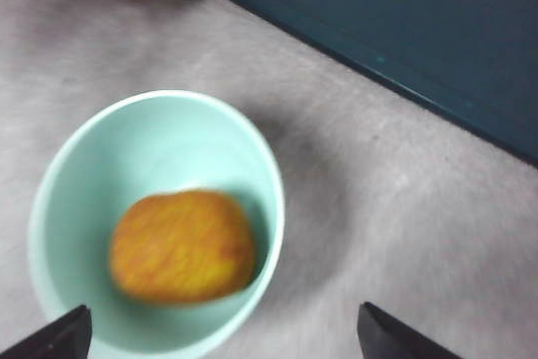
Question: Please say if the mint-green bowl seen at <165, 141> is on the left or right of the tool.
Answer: left

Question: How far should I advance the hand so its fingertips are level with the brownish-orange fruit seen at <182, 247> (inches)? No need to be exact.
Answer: 3

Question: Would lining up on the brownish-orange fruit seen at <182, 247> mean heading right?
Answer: No

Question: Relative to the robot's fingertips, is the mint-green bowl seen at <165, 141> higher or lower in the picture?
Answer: Higher

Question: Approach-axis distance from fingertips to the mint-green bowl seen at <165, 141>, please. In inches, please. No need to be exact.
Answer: 5

